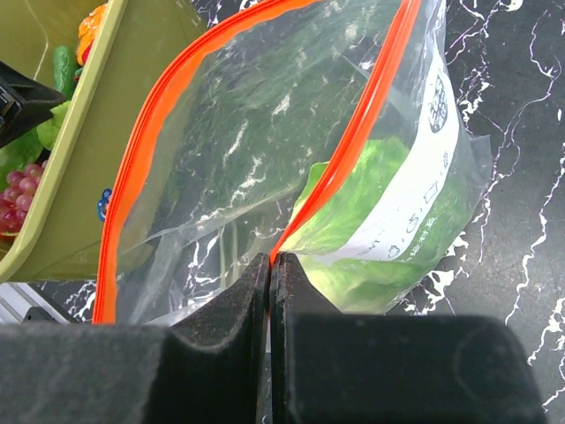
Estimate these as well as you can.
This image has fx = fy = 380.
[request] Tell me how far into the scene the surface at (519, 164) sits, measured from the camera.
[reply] 12.7 inches from the camera.
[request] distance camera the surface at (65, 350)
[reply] The camera is 1.3 inches from the surface at (65, 350).
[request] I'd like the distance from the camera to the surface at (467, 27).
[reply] Roughly 14.4 inches from the viewpoint.
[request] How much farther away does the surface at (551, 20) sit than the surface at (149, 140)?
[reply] My estimate is 7.0 inches.
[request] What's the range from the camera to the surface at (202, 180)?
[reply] It's about 7.4 inches away.
